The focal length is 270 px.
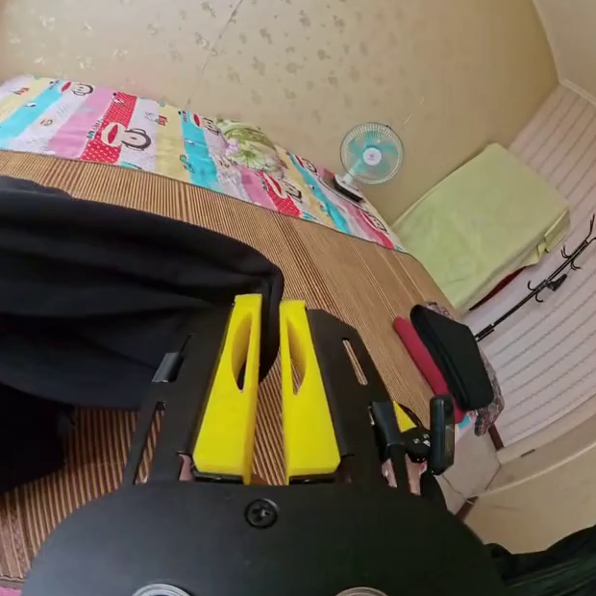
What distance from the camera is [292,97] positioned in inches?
45.54

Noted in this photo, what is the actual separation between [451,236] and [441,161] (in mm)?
580

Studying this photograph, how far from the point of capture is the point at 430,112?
142.0 cm

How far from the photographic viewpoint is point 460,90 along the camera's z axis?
4.319ft

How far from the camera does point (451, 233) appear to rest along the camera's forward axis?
6.052 ft

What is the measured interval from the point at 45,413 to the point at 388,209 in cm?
220.7

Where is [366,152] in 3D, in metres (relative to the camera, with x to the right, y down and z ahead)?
(0.360, -0.739, 1.263)

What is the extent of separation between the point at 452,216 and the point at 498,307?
851mm

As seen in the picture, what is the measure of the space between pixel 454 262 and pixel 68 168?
215.4 cm

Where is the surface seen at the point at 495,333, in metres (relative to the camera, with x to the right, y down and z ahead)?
(1.678, 0.282, 1.967)

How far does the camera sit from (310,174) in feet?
4.289

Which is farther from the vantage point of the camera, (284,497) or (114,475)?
(114,475)

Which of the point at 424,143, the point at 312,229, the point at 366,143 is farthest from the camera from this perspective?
the point at 424,143

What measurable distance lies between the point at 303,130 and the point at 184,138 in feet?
2.411

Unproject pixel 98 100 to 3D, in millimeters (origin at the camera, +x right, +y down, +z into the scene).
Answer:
(-741, -770, 701)

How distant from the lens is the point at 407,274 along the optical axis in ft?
3.690

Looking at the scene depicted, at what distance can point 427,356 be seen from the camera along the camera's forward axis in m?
0.711

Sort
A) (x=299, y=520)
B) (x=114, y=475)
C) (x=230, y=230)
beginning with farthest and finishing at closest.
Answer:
(x=230, y=230) > (x=114, y=475) > (x=299, y=520)

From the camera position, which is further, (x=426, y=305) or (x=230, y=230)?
(x=426, y=305)

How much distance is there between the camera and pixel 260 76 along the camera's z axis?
3.363 feet

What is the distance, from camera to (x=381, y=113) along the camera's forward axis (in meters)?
1.358

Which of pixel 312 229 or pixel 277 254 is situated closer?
pixel 277 254

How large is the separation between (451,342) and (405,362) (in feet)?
0.540
